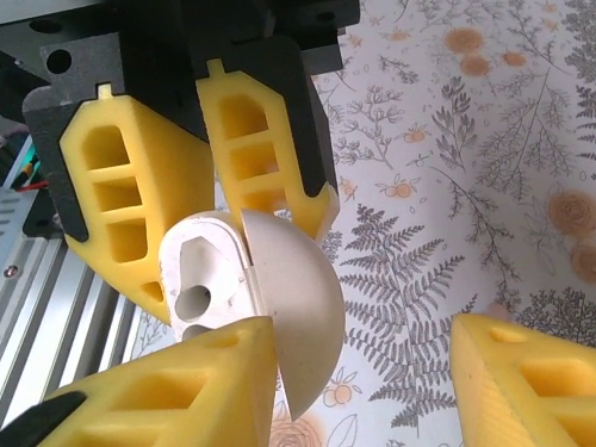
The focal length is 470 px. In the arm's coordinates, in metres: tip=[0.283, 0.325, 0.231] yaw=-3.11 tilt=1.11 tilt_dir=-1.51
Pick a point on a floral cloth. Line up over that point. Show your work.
Floral cloth: pixel (532, 113)
Spot straight below the gripper: below the image
Offset right in the image ≈ 0.140 m
Offset up in the image ≈ 0.256 m
Image right, in the arm's axes = (cos(yaw), sin(yaw)) = (cos(-3.11), sin(-3.11)) = (-1.000, -0.032)
Image up, in the arm's axes = (-sin(yaw), cos(yaw)) = (0.032, -1.000)
Move = offset right × image right + offset up × image up = 0.140 × (-1.000, -0.032) + 0.256 × (0.032, -1.000) = (-0.132, -0.260) m
Target = tip + move = (0.283, 0.325) + (-0.132, -0.260) = (0.151, 0.065) m
Length of the move = √((-0.132)² + (-0.260)²) = 0.292 m
Lined up before the move (within 0.02 m)? 0.292 ≥ 0.02, so no
